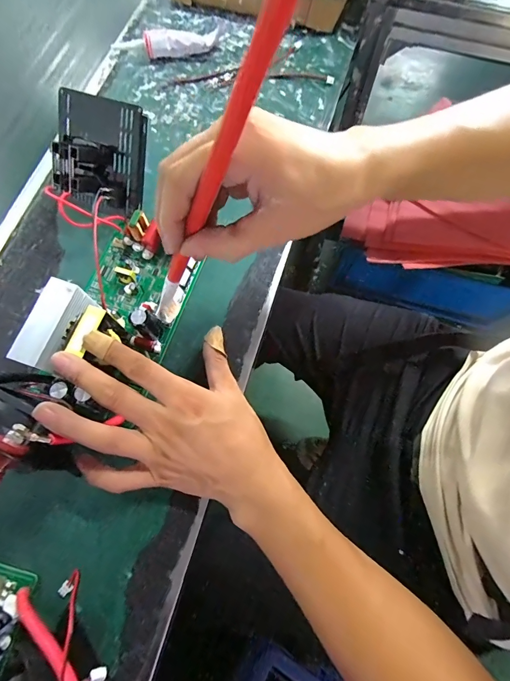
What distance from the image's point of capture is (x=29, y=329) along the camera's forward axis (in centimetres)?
25.9

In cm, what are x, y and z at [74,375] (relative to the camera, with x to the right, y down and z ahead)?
(-12.7, 2.5, 23.9)

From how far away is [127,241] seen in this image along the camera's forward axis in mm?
334

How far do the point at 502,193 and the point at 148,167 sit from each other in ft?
1.100

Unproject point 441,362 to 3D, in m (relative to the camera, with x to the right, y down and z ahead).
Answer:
(0.237, 0.028, 0.431)

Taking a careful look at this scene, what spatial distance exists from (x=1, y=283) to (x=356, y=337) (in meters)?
0.424

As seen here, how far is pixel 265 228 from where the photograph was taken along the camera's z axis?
19.2cm

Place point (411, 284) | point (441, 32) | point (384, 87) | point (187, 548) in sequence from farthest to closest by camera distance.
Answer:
point (384, 87) → point (411, 284) → point (441, 32) → point (187, 548)

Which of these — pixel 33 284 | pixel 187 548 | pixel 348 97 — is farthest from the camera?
pixel 348 97

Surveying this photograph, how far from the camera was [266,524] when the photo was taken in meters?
0.248

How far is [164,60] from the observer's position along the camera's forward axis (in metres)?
0.417

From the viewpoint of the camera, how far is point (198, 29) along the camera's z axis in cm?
44.1

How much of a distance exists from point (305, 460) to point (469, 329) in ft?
2.237

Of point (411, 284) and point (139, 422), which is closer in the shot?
point (139, 422)

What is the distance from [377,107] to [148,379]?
1930mm

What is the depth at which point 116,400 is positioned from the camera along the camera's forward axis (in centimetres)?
23.5

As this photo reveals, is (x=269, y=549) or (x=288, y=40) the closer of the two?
(x=269, y=549)

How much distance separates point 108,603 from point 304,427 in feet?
2.518

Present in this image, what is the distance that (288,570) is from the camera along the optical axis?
0.806 feet

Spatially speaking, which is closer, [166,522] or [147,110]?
[166,522]

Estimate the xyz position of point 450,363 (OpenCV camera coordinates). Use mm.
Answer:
(246, 30, 428)

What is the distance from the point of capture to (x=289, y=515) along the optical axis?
0.800 ft

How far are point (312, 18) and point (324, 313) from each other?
0.380m
